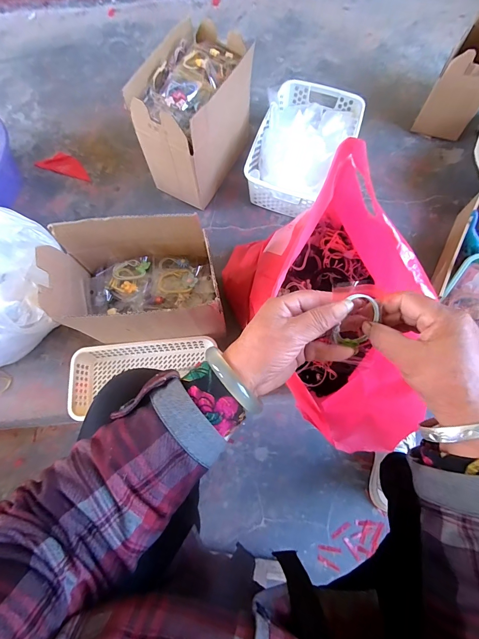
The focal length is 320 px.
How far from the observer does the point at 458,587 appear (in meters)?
0.237

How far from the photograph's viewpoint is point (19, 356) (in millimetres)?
616

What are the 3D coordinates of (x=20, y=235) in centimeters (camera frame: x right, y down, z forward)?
(-40.6, -15.6, 59.2)

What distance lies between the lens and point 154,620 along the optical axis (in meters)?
0.221

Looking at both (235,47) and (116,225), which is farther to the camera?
(235,47)

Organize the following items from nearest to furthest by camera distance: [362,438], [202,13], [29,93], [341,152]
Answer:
[341,152] < [362,438] < [29,93] < [202,13]

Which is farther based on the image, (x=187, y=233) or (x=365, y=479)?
(x=365, y=479)

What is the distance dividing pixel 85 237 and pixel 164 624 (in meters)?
0.466

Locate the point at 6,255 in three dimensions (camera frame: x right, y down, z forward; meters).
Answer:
(-0.420, -0.115, 0.576)

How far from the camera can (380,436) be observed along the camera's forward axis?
41.1 centimetres

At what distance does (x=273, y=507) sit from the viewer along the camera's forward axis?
0.710 metres

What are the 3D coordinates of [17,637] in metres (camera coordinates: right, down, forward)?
(-0.130, 0.187, 0.188)

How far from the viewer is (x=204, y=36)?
0.611 m

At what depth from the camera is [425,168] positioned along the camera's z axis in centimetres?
76.4

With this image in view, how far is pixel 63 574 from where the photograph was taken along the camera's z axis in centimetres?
23.0

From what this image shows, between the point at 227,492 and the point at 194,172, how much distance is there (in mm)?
685

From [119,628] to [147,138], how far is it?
0.670 m

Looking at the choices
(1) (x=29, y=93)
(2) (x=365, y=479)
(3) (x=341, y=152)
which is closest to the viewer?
(3) (x=341, y=152)

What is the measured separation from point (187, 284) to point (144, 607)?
1.348 ft

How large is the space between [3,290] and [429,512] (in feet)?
2.121

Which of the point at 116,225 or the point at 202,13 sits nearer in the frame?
the point at 116,225

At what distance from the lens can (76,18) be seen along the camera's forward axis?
0.934 m

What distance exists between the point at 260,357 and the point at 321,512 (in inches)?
23.97
